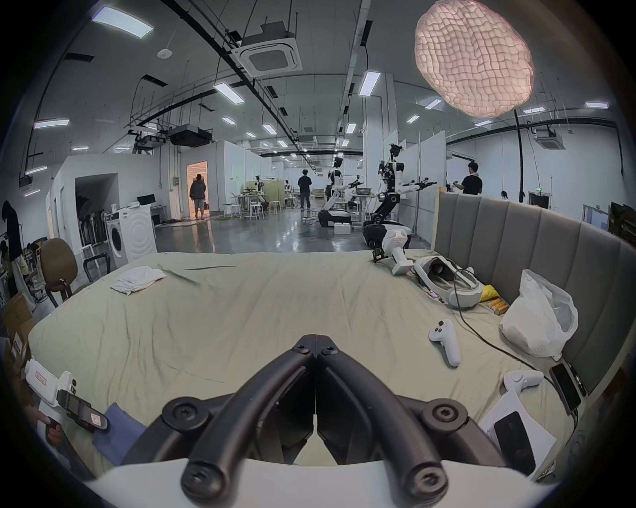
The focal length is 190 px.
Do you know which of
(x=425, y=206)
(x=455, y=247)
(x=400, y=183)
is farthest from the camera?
(x=425, y=206)

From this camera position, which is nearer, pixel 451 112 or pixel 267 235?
pixel 267 235

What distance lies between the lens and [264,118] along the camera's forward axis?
5783mm

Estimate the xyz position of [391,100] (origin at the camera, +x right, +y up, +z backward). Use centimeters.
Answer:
(234.0, 492.6, -437.9)

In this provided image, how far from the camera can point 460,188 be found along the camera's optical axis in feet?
9.994

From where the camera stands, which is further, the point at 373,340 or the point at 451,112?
the point at 451,112

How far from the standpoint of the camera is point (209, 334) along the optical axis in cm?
39.1

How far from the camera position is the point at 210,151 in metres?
5.594

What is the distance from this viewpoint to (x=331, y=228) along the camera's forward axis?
3881 mm

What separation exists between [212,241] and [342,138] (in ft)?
19.732

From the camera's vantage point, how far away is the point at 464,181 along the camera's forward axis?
292.7 cm

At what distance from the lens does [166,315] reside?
1.408 feet

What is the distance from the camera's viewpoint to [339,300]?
562mm

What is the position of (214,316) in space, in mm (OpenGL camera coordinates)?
(-295, -175, -462)

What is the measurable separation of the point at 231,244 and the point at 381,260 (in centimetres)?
280.2

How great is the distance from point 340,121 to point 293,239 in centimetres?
565.5

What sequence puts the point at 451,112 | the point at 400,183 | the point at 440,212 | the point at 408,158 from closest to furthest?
1. the point at 440,212
2. the point at 400,183
3. the point at 408,158
4. the point at 451,112

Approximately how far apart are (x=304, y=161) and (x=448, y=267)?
7031 millimetres

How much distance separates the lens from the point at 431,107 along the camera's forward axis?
4560 mm

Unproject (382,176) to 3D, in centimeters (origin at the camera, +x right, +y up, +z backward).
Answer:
(94.3, 115.1, -252.2)

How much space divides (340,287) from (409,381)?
1.286 feet

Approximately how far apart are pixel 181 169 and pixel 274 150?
152.00 inches
